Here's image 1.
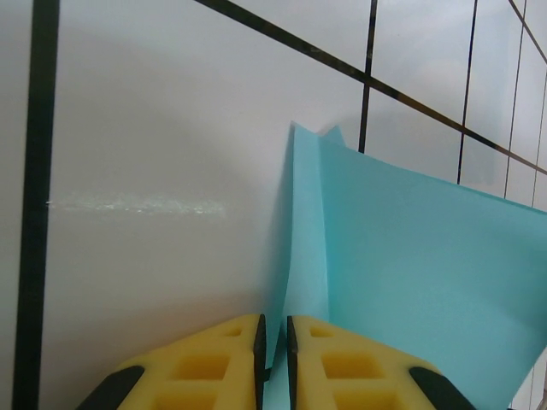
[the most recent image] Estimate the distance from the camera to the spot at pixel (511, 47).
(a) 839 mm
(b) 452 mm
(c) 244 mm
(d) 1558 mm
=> (c)
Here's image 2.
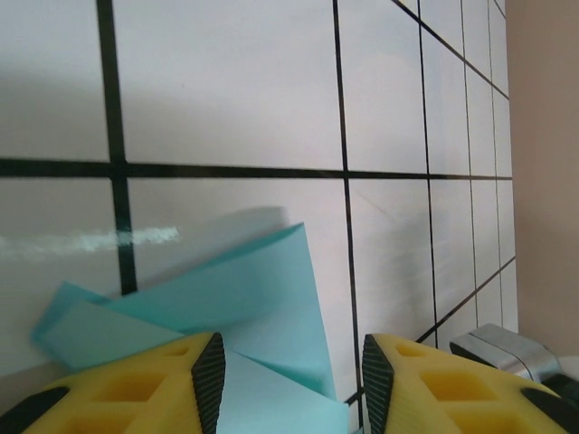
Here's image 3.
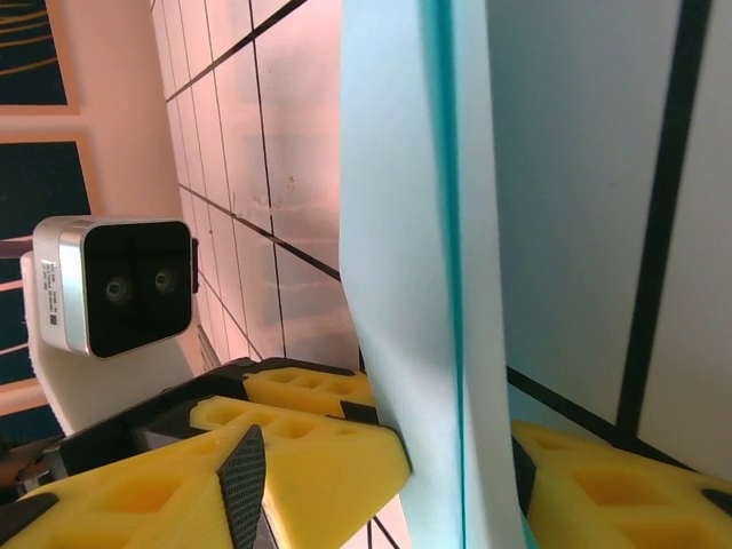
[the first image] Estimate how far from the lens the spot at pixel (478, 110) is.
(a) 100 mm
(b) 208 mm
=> (b)
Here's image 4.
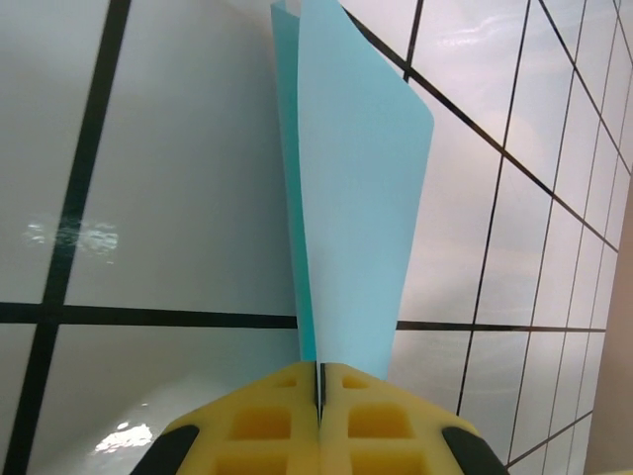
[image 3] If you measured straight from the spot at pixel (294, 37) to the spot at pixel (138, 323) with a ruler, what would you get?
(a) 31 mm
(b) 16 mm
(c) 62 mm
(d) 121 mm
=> (d)
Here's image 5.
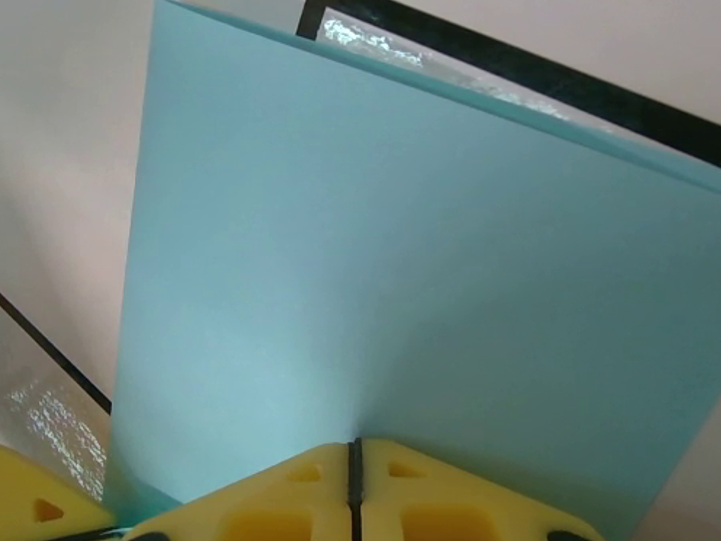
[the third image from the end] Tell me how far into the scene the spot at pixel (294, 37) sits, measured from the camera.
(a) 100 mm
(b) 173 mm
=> (b)
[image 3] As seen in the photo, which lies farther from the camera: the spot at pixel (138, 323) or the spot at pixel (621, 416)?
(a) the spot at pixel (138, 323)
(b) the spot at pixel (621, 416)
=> (a)
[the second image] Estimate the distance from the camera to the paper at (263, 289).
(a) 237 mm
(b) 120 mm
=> (b)
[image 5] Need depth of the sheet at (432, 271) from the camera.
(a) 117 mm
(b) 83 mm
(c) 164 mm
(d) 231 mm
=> (b)
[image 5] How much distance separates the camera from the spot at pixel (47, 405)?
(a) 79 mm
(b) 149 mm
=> (b)
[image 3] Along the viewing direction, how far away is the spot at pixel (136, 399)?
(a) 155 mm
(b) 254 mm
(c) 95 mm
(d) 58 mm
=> (a)
